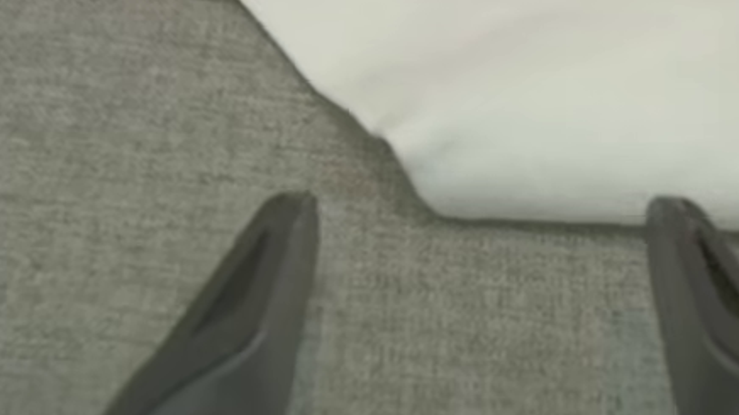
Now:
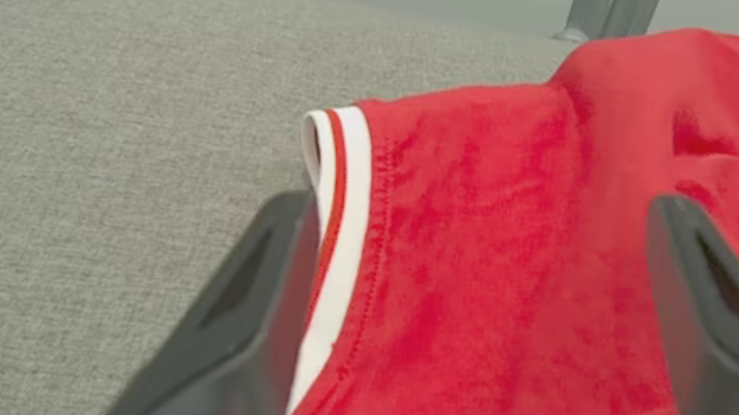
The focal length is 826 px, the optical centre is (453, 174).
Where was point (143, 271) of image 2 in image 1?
out of view
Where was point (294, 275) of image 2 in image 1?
on the gripper
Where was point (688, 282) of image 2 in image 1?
on the gripper
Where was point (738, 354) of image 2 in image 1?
on the gripper
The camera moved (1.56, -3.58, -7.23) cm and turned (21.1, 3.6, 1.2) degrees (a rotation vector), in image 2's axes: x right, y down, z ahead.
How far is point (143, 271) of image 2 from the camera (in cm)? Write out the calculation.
Match in image 1: out of view, so can't triangulate
Depth by eye ≈ 23.3 cm
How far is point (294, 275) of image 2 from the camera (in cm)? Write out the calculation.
Match in image 1: it moves with the camera, so can't triangulate
Depth by eye ≈ 9.1 cm
